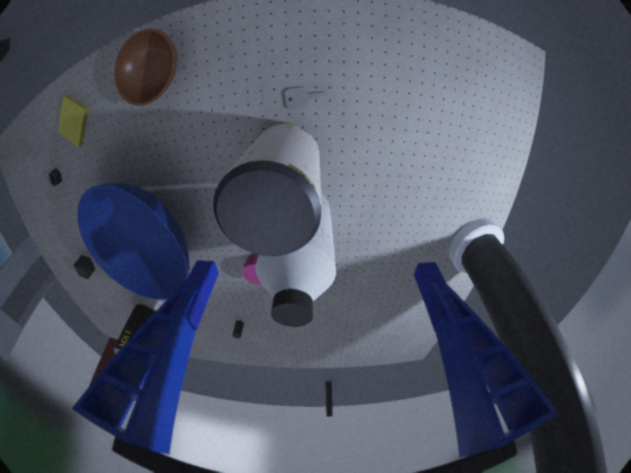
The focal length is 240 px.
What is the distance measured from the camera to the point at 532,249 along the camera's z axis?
1.36m

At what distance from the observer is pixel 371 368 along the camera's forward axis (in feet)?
7.92

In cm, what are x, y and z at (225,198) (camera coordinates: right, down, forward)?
(-5.1, -2.1, 12.8)

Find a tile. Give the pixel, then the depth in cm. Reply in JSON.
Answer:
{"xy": [75, 121], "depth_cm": 17.3}

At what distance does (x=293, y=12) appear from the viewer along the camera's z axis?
14.7 cm

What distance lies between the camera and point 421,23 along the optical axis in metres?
0.15

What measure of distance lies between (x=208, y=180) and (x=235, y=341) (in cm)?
36.7

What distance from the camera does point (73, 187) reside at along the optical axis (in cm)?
23.8

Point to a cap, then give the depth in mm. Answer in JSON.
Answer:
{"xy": [238, 329], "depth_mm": 396}

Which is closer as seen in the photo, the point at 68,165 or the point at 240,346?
the point at 68,165

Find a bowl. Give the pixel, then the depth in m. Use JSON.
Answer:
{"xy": [145, 67], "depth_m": 0.160}

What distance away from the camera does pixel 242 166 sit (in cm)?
12.0

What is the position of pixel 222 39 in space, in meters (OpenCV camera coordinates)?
(-0.087, -0.184, 0.159)

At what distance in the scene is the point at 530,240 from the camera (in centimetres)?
131.1

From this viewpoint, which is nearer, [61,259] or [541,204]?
[61,259]

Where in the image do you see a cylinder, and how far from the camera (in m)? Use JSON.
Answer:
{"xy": [250, 269], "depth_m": 0.299}

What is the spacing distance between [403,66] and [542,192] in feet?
5.55

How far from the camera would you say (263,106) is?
0.20m

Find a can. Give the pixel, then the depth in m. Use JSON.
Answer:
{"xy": [272, 193], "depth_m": 0.126}

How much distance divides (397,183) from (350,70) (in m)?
0.13

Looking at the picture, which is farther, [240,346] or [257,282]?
[240,346]

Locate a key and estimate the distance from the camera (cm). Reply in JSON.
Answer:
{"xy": [301, 98], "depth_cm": 19.6}

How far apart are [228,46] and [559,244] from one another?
2.56 m
